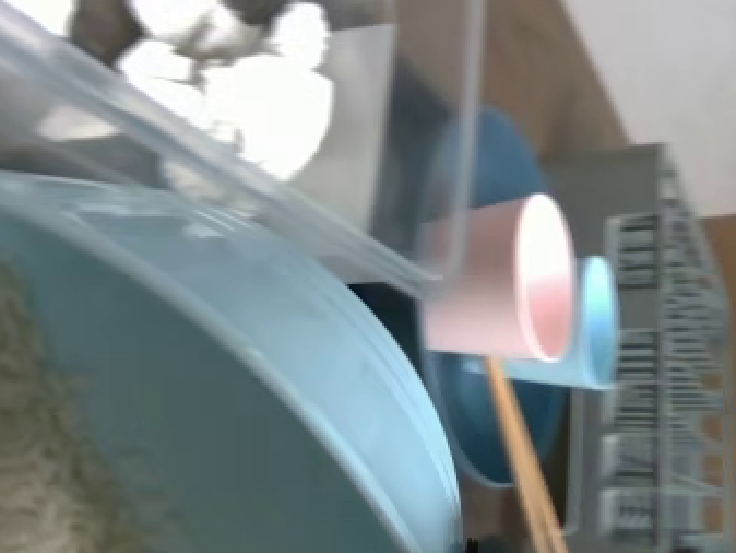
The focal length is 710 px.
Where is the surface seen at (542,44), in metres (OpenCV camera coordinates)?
(0.154, -0.203, 0.621)

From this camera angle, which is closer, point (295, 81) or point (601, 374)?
point (295, 81)

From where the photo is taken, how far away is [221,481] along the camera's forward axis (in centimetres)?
12.6

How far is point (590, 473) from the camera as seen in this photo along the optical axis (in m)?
0.50

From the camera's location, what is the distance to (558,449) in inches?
20.56

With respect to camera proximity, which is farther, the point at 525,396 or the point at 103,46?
the point at 525,396

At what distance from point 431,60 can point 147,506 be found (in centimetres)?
18.0

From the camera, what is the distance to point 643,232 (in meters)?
0.55

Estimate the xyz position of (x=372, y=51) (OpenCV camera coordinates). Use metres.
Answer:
(0.002, -0.083, 0.268)

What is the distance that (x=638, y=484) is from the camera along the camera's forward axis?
487 millimetres

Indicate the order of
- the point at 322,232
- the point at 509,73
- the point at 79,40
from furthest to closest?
the point at 509,73, the point at 79,40, the point at 322,232

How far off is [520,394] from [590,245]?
18.2cm

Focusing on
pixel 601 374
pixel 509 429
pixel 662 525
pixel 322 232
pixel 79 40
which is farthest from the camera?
pixel 662 525

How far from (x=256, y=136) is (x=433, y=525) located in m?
0.17

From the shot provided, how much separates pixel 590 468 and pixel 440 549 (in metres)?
0.47

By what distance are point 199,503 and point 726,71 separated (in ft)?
2.58

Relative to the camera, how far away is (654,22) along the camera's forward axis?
68.9 cm

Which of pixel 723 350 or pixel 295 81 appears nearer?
pixel 295 81

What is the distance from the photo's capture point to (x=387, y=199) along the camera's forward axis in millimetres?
242

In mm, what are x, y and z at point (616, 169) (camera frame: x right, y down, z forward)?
(206, -89, 574)

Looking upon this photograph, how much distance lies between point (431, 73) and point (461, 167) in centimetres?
4.1

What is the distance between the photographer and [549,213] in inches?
12.98

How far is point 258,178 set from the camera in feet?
0.51
